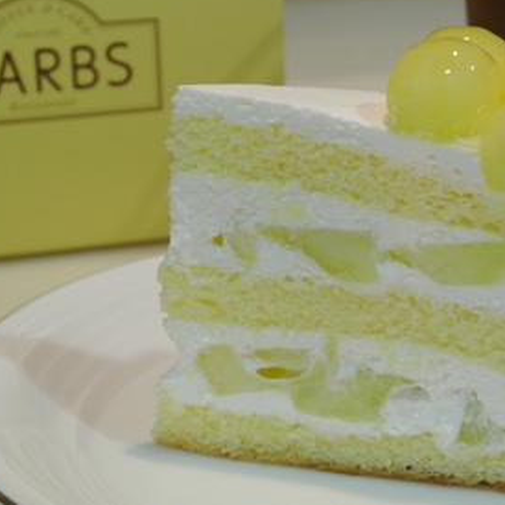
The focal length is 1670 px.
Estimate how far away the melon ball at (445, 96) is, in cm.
36.1
